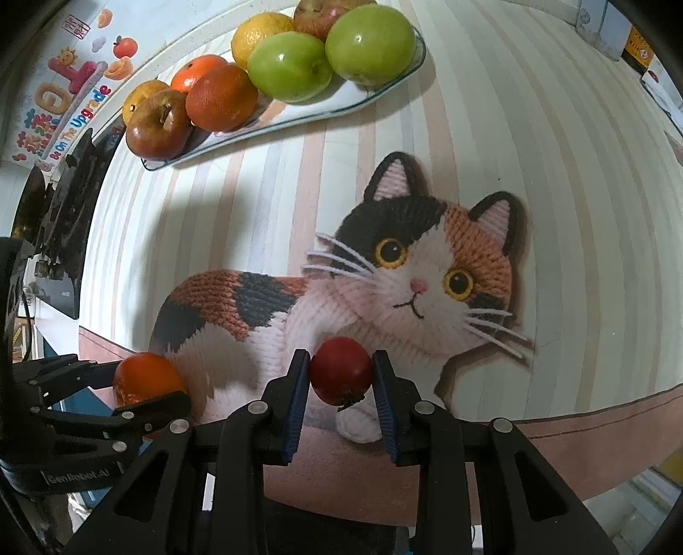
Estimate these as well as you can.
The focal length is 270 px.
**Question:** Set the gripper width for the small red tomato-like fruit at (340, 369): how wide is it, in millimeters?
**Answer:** 28

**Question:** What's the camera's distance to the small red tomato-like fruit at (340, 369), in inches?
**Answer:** 4.1

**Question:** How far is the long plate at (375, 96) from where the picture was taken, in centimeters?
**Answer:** 11.7

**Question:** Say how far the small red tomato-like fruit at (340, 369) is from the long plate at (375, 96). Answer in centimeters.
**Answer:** 14.2

